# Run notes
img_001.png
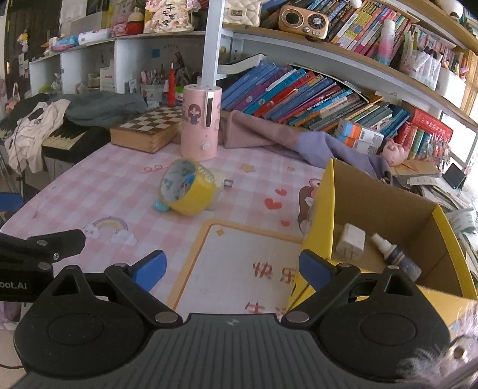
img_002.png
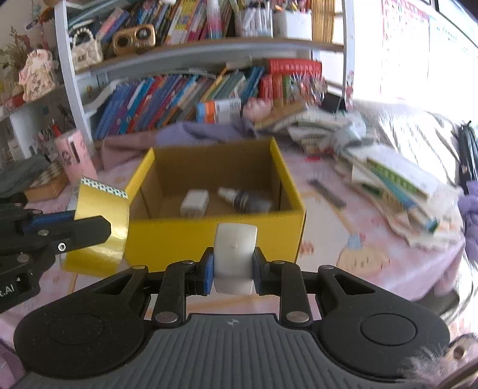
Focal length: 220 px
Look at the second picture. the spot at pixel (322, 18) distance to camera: 0.545m
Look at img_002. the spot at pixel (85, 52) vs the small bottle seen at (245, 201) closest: the small bottle seen at (245, 201)
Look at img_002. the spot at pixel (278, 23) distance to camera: 0.526m
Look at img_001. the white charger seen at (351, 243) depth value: 0.311m
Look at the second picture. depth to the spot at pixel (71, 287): 0.294m
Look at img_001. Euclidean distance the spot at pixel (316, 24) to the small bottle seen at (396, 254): 0.585m
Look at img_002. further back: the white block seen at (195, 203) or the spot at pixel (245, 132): the spot at pixel (245, 132)
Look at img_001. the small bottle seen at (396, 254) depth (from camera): 0.295m
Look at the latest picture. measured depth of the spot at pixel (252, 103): 0.687m
